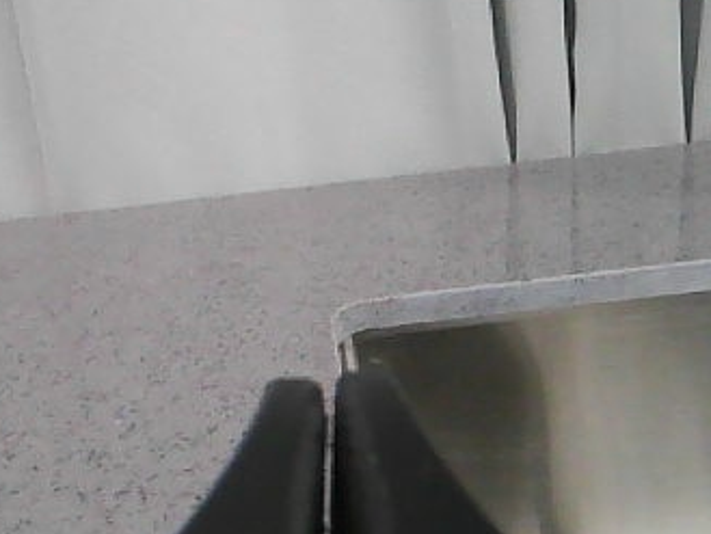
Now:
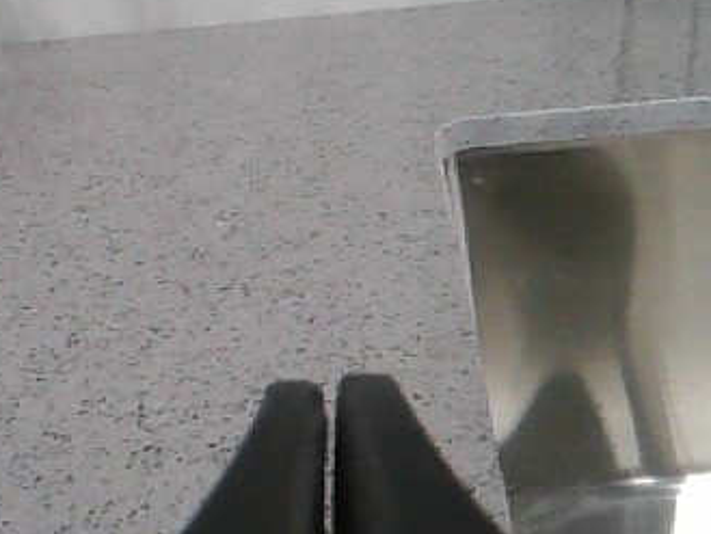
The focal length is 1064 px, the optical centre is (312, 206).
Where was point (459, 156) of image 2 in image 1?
[356, 338]
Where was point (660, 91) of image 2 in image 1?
[542, 269]
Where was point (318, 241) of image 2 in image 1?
[216, 437]
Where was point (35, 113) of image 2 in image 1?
out of view
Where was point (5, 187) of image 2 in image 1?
out of view
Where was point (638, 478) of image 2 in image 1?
out of view
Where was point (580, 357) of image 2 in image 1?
out of view
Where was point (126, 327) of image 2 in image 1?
out of view
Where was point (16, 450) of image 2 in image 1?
out of view
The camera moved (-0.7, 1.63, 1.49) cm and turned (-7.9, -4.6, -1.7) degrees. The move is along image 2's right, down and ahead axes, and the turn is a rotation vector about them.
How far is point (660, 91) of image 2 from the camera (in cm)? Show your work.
Match in image 1: (542, 269)
Lens distortion: small
Without the rotation = (542, 269) rotated by (7.9, 4.6, 1.7) degrees = (634, 130)
Disparity in y = 130 - 91 = 39 px
Pixels from centre = 130 - 206 = -76 px
Depth = (focal length · move down - pixels from centre · move ahead) / disparity = (1064 · 1.63 - (-76) · 1.49) / 39 = (1734.32 - (-113.24)) / 39 = 1847.56 / 39 = 47.4 cm
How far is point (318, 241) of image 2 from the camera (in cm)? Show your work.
Match in image 1: (216, 437)
Lens distortion: small
Without the rotation = (216, 437) rotated by (7.9, 4.6, 1.7) degrees = (298, 285)
Disparity in y = 285 - 241 = 44 px
Pixels from centre = 285 - 206 = 79 px
Depth = (focal length · move down - pixels from centre · move ahead) / disparity = (1064 · 1.63 - 79 · 1.49) / 44 = (1734.32 - 117.71) / 44 = 1616.61 / 44 = 36.7 cm
